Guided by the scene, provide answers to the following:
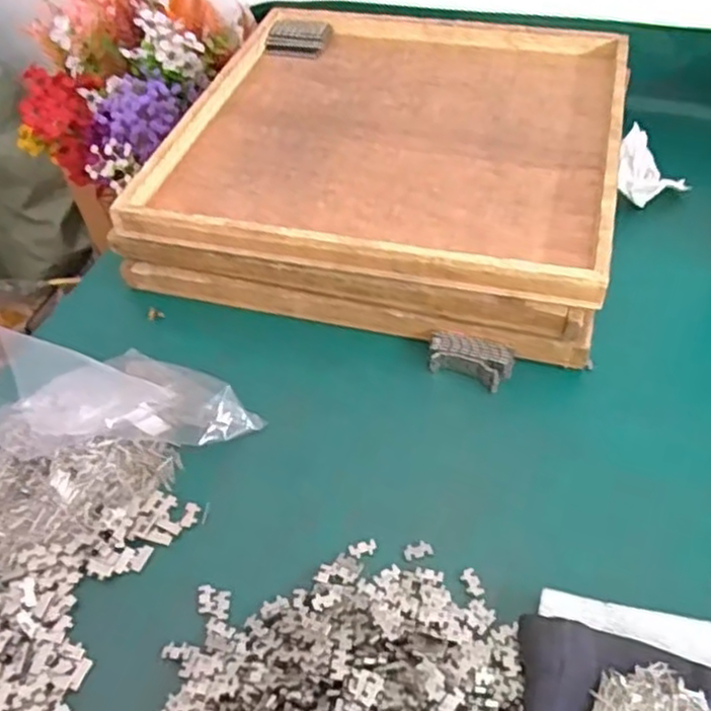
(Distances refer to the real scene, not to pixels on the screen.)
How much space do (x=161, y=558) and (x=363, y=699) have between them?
0.164 metres

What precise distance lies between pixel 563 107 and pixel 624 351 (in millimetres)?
262

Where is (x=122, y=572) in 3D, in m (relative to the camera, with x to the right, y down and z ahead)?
(-0.150, 0.140, 0.463)

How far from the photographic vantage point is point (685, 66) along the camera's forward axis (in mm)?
736

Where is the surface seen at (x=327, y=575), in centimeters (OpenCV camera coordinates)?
(-1.8, 13.9, 45.4)

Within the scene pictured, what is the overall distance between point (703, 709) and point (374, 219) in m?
0.410

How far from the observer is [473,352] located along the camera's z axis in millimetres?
554

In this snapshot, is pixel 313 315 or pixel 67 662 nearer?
pixel 67 662

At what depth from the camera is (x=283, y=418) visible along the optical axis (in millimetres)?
549

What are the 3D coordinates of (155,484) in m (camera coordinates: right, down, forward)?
(-0.141, 0.091, 0.508)

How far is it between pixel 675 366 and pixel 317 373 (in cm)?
28.1

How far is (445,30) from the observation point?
2.581 ft

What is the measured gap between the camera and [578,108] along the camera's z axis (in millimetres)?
687

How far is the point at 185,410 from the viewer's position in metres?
0.526

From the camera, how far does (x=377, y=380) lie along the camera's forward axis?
571 millimetres

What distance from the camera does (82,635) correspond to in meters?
0.438

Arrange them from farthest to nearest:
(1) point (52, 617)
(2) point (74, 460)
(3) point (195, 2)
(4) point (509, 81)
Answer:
(3) point (195, 2)
(4) point (509, 81)
(2) point (74, 460)
(1) point (52, 617)

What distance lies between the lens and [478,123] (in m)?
0.689

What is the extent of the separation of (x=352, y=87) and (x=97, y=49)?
30.9 cm

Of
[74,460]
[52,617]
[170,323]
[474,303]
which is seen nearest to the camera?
[52,617]

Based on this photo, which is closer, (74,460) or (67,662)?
(67,662)

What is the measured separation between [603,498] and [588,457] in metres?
0.034

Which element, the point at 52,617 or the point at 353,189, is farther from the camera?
the point at 353,189
